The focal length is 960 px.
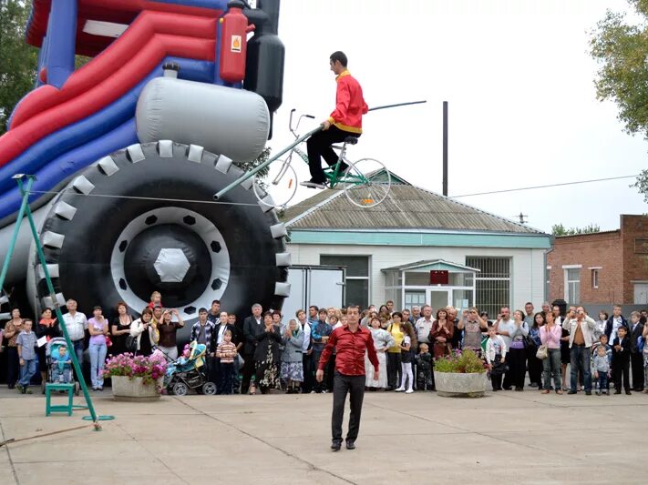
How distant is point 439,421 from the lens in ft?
42.5

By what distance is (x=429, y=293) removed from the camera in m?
32.0

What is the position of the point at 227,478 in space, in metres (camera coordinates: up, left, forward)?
(-2.12, 0.87, 8.62)

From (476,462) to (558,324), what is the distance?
27.7 feet

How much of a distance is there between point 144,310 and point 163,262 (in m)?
0.87

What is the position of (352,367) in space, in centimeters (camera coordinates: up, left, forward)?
(-139, -31, 1067)

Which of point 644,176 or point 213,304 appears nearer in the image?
point 213,304

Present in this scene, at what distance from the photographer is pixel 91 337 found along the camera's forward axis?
1576 centimetres

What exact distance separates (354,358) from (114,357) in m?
5.94

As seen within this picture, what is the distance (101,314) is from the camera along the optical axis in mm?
15851

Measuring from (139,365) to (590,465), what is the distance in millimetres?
7228

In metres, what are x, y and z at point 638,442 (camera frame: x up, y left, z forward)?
(-2.37, -3.71, 11.35)

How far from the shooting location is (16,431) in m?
11.1

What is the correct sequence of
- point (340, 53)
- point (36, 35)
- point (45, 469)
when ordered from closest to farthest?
1. point (45, 469)
2. point (340, 53)
3. point (36, 35)

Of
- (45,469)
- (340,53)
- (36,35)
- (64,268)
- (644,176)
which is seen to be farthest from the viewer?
(644,176)

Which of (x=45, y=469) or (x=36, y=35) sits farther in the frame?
(x=36, y=35)

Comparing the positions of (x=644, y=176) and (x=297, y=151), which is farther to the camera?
(x=644, y=176)

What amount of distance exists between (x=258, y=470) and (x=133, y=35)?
10.3m

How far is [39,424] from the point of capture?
11.7 meters

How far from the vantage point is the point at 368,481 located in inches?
336

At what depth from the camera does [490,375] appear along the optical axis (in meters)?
17.7

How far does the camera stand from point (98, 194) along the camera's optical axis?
1589cm

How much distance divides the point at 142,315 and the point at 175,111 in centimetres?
352
